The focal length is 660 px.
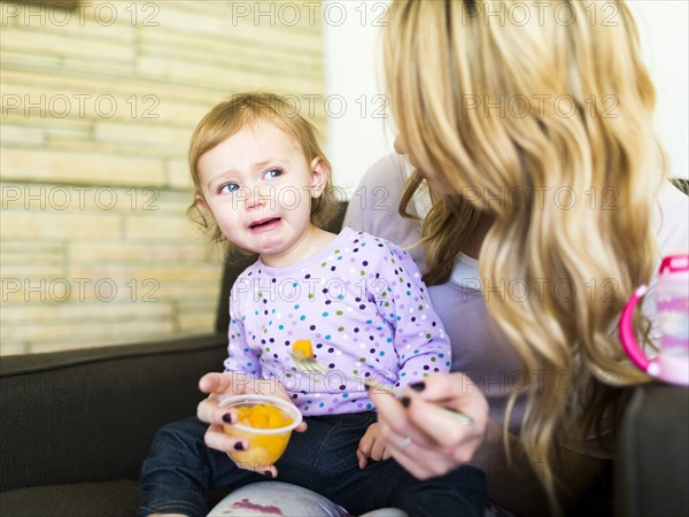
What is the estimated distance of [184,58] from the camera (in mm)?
1785

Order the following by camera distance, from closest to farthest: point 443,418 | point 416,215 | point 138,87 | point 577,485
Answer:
point 443,418
point 577,485
point 416,215
point 138,87

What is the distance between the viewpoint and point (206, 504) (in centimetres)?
94

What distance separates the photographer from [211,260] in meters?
1.89

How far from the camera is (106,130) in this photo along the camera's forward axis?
5.54 feet

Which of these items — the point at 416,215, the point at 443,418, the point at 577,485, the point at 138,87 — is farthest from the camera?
the point at 138,87

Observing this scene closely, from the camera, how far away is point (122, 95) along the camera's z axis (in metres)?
1.70

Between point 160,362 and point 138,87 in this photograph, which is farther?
point 138,87

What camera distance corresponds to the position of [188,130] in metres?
1.79

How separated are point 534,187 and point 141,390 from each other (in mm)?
855

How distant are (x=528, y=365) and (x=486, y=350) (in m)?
0.25

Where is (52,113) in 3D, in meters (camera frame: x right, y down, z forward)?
(-0.71, -0.35, 1.62)

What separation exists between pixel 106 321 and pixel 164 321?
0.51 ft

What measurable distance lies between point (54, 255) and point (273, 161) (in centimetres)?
90

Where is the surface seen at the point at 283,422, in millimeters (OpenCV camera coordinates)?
(-81, 215, 873)

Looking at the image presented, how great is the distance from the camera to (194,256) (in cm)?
186

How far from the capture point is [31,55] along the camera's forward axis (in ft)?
5.22

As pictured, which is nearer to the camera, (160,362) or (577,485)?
(577,485)

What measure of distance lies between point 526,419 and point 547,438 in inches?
1.3

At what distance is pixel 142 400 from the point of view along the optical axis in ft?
4.21

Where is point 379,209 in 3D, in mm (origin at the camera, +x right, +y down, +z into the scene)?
(67, -93, 1265)

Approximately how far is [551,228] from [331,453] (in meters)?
0.44

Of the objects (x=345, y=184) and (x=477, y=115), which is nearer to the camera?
(x=477, y=115)
